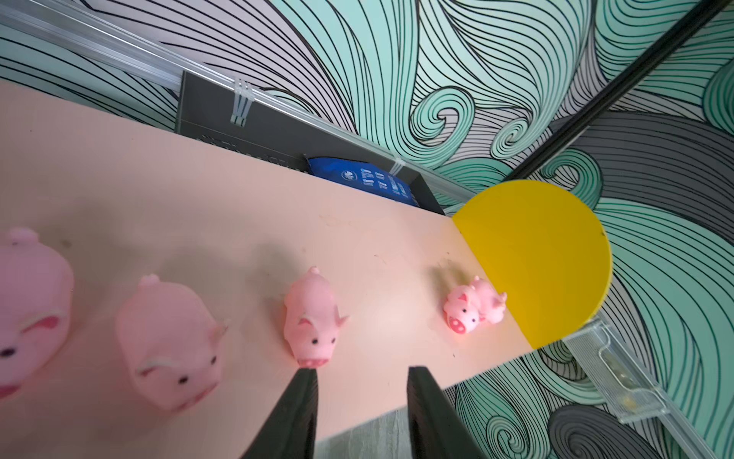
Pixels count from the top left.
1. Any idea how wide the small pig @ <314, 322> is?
about 0.031 meters
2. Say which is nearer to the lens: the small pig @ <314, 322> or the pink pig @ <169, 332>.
the pink pig
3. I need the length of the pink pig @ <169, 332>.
about 0.046 meters
